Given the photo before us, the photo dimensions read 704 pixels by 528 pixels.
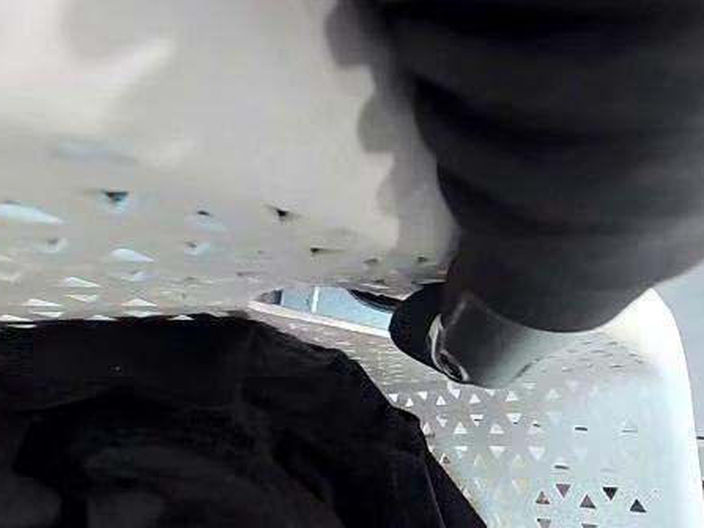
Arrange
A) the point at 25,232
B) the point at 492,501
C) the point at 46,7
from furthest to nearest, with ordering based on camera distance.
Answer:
the point at 492,501 → the point at 25,232 → the point at 46,7

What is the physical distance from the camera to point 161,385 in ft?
0.443

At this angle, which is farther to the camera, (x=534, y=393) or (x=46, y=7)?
(x=534, y=393)

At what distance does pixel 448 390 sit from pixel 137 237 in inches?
8.79

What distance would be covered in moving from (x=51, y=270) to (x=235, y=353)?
0.069m

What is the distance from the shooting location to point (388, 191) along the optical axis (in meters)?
0.071

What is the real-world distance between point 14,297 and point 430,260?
0.086 m

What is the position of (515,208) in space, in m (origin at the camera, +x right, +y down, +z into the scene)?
(0.020, -0.007, 0.059)

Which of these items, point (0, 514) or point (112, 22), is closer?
point (112, 22)

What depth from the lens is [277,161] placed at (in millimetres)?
59

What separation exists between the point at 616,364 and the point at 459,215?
0.194 meters

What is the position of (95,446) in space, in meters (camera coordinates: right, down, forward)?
(-0.069, 0.049, 0.126)

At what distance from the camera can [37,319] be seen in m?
0.117

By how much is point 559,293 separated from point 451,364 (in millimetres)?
38

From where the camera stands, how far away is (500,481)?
230 millimetres

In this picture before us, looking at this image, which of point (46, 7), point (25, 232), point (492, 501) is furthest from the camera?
point (492, 501)

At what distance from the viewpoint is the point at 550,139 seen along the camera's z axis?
5.1 cm

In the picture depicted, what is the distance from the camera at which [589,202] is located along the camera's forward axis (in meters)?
0.054

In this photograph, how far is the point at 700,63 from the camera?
0.043 meters

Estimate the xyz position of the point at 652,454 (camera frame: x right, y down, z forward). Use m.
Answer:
(0.132, 0.084, 0.209)

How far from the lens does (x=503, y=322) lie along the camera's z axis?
80mm

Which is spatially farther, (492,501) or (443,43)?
(492,501)
